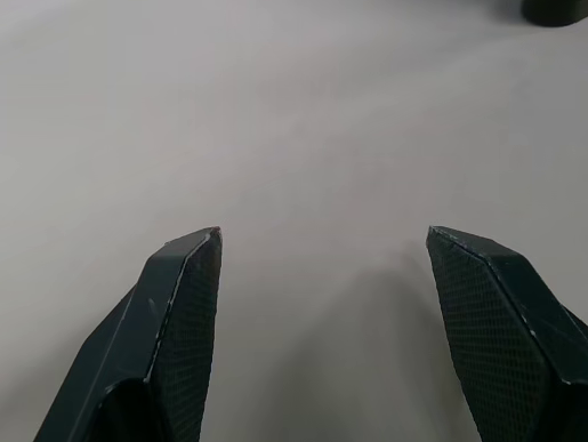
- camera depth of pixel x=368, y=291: 4 inches
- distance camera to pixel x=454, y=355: 4 inches
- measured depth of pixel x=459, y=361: 4 inches
